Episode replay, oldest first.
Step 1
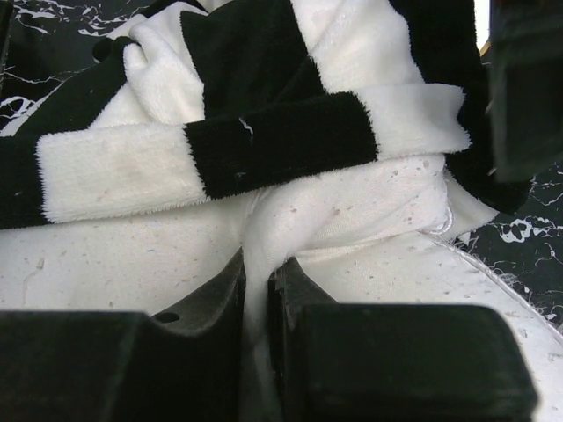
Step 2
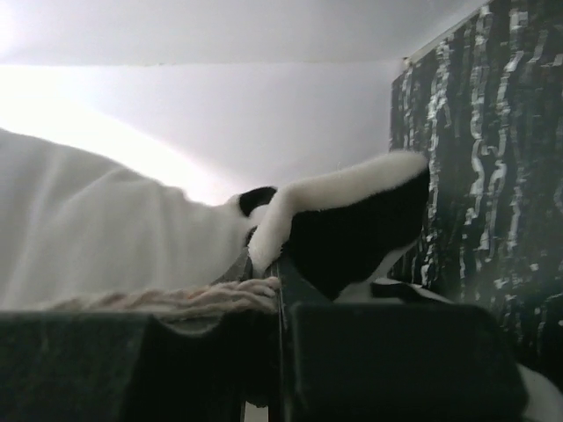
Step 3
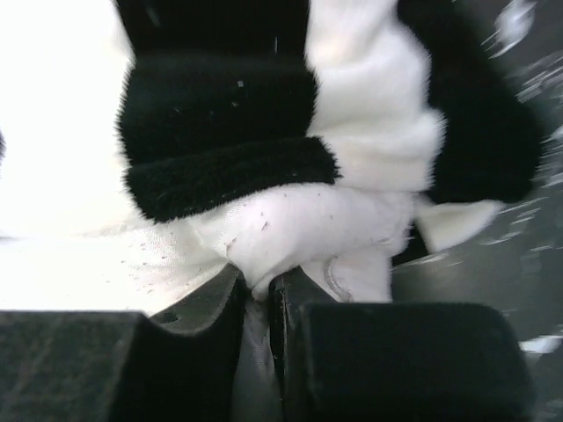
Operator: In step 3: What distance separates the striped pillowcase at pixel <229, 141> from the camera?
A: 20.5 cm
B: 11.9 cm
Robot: B: 11.9 cm
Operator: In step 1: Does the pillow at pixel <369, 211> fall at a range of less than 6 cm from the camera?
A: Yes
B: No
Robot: B: No
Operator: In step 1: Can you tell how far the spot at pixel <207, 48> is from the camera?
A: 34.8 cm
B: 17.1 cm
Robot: B: 17.1 cm
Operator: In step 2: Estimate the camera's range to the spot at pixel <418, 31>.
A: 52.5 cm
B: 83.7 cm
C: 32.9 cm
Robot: A: 52.5 cm
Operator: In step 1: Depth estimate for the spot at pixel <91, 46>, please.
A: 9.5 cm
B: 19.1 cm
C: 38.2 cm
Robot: C: 38.2 cm
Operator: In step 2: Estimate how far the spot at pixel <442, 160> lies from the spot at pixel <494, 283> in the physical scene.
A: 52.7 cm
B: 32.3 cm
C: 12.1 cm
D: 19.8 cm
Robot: D: 19.8 cm
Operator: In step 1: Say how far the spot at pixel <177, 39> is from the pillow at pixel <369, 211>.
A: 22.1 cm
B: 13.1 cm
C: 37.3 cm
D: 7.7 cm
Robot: B: 13.1 cm
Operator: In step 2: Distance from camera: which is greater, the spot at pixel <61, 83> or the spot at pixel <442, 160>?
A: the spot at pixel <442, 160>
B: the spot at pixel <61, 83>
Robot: B: the spot at pixel <61, 83>
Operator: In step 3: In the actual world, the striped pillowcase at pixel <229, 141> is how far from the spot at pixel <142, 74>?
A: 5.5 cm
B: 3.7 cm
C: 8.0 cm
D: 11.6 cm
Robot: B: 3.7 cm
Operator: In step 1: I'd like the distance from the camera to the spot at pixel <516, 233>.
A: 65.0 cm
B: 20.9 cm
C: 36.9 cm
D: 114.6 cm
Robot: C: 36.9 cm
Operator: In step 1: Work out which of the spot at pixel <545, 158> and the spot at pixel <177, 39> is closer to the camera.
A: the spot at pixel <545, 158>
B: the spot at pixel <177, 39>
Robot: A: the spot at pixel <545, 158>
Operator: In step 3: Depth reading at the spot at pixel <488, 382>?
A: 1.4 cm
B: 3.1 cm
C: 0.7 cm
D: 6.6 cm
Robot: B: 3.1 cm
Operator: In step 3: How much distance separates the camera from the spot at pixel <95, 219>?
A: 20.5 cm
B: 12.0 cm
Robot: B: 12.0 cm
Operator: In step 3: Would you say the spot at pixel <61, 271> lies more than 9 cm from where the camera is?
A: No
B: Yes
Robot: B: Yes
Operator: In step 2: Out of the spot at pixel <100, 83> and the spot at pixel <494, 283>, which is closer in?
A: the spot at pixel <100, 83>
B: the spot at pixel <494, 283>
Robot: B: the spot at pixel <494, 283>
